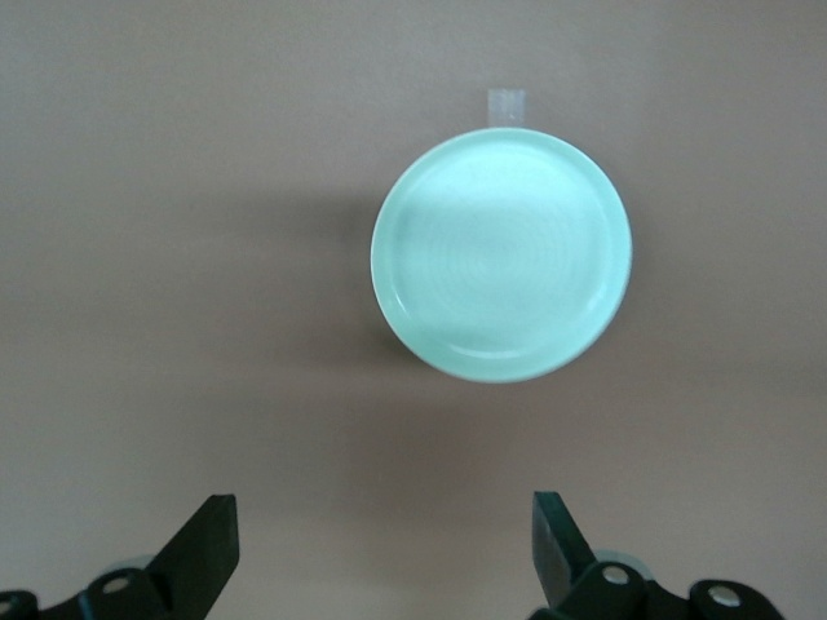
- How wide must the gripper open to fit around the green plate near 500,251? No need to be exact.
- 19 centimetres
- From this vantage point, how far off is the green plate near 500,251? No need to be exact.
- 37 centimetres
